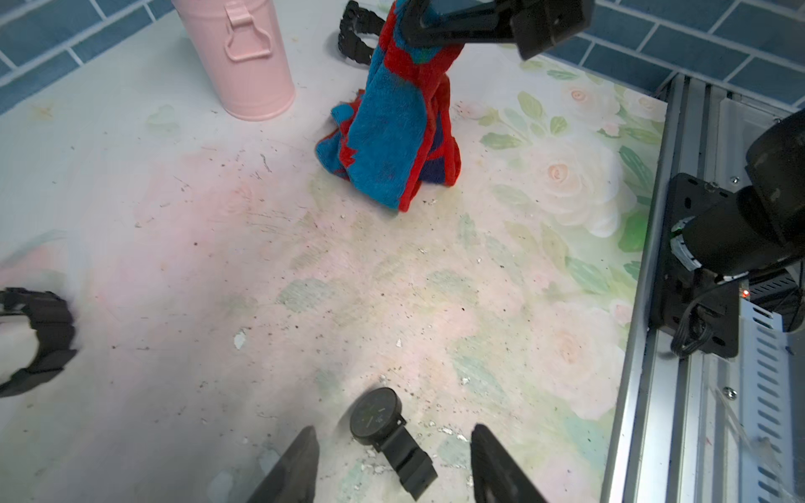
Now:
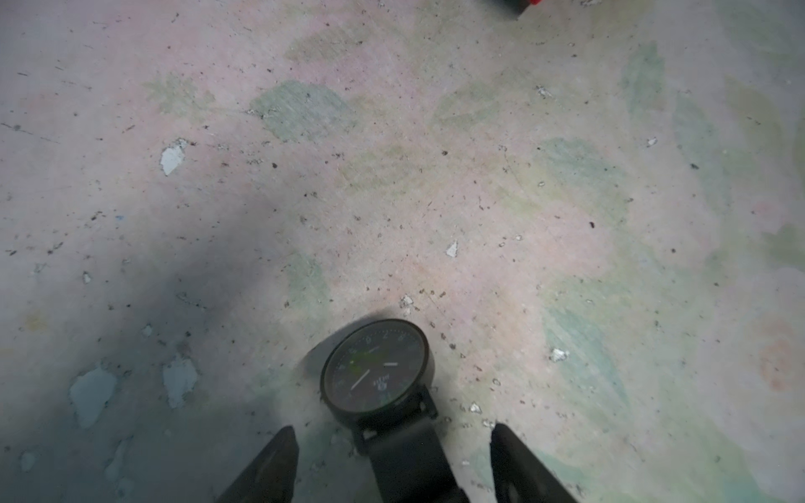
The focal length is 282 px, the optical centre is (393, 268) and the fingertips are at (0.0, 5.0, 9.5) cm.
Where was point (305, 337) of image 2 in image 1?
[334, 415]
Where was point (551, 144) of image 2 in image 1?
[433, 275]
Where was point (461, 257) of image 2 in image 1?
[404, 345]
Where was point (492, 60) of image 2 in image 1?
[394, 242]
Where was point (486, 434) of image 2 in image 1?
[442, 436]
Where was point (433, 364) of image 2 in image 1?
[401, 403]
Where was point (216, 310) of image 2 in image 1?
[282, 416]
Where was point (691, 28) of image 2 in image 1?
[481, 202]
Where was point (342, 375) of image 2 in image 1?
[360, 424]
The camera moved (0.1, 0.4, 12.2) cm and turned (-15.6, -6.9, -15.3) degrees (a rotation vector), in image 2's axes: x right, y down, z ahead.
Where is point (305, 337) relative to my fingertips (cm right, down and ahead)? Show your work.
Match in image 1: (334, 415)
Lens distortion: small, but non-square pixels can throw off triangulation
Estimated depth ≈ 11.8 cm
Right of the camera ≈ -3.7 cm
Down from the camera ≈ 2.7 cm
Offset = (right, down, depth) − fingertips = (-3.7, 2.7, 11.8) − (0.0, 5.0, 9.5) = (-3.7, -2.3, 2.3) cm
Between the fingers? no
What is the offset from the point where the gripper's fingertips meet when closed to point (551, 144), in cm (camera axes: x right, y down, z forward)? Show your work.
Match in image 1: (433, 275)
Lens distortion: small
Corrected for the turn = (433, 275) rotated by (15.6, 6.9, 15.3) degrees = (477, 213)
Shift in x = 477 − 551 = -74 px
Pixels from centre = 477 − 393 = 84 px
Depth = (focal length × move right − pixels from centre × move ahead) / shift = (282 × 0.1 − 84 × 12.2) / (-74) = (28.2 − 1024.8) / (-74) = -996.6 / (-74) = 13.5 cm
Right of the camera ≈ 7.6 cm
Down from the camera ≈ -5.6 cm
Offset = (right, down, depth) − fingertips = (7.6, -5.6, 13.5) − (0.0, 5.0, 9.5) = (7.6, -10.6, 4.0) cm
Between the fingers? no
